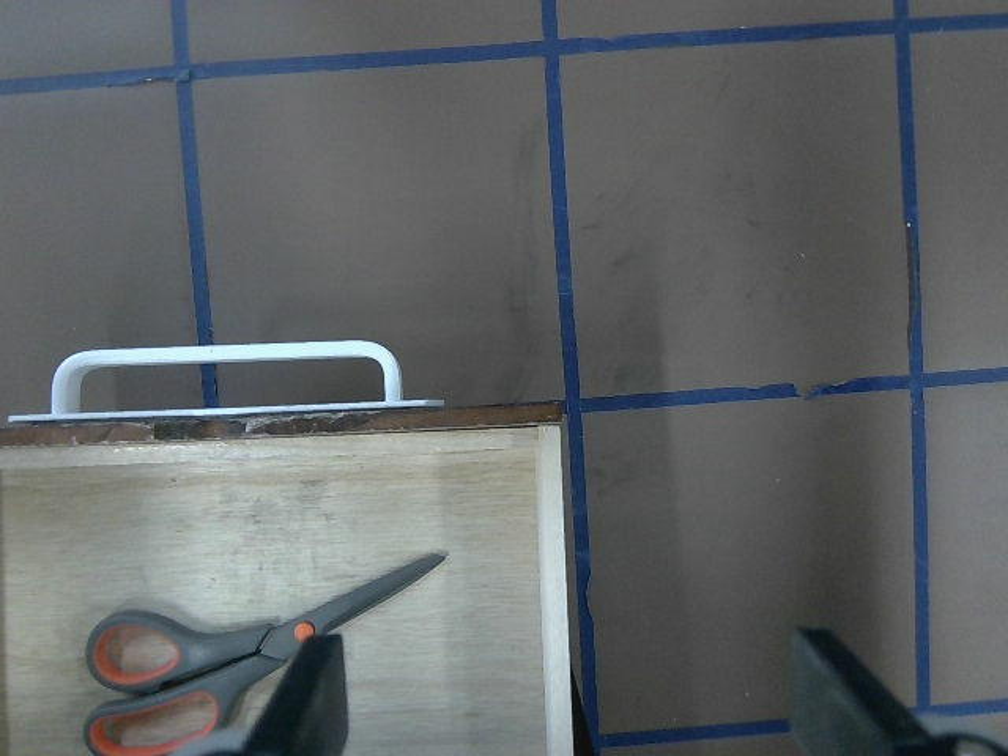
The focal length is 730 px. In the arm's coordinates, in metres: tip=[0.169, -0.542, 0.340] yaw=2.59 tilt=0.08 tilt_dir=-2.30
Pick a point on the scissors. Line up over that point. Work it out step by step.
Scissors: pixel (235, 660)
Where the gripper would land: (525, 482)
Gap right in the picture ≈ -0.152 m
Gap up in the picture ≈ -0.087 m
Picture right, in the arm's axes = (cos(yaw), sin(yaw)) = (cos(2.59), sin(2.59)) = (-0.852, 0.524)
Picture up, in the arm's axes = (-sin(yaw), cos(yaw)) = (-0.524, -0.852)
Move = gap right × picture right + gap up × picture up = -0.152 × (-0.852, 0.524) + (-0.087) × (-0.524, -0.852) = (0.175, -0.006) m
Target = tip + move = (0.169, -0.542) + (0.175, -0.006) = (0.344, -0.548) m
Distance to move = √(0.175² + (-0.006)²) = 0.175 m
Lined up before the move (within 0.02 m)? 0.175 ≥ 0.02, so no
